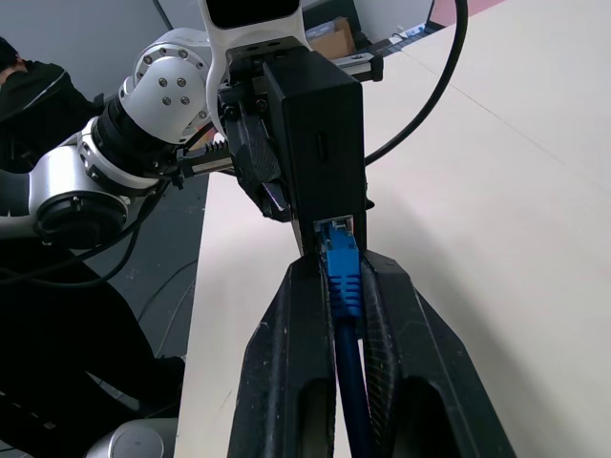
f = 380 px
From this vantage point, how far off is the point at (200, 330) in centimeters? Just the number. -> 36.1
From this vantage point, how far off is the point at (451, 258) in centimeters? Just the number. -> 30.9
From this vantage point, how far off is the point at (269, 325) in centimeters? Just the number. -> 7.0
